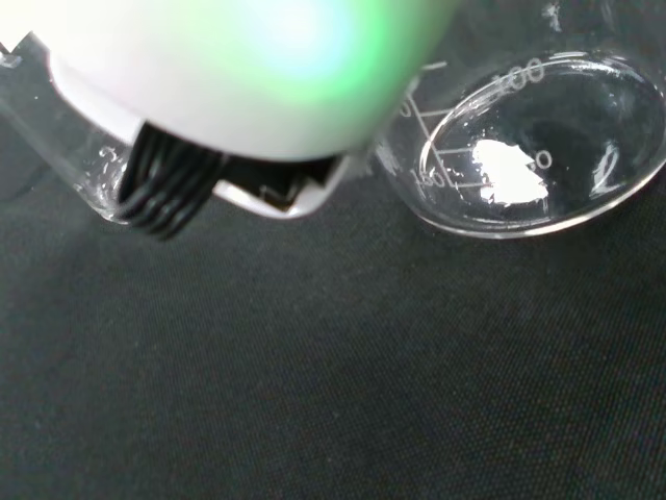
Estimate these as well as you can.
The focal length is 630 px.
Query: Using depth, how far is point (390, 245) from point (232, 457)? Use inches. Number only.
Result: 2.2
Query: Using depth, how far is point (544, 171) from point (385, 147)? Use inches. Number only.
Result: 1.6
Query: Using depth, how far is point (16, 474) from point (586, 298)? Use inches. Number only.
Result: 5.1
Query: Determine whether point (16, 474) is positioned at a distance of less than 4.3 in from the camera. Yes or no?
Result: no
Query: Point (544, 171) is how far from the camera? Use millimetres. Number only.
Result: 134
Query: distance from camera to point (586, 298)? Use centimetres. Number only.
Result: 11.1
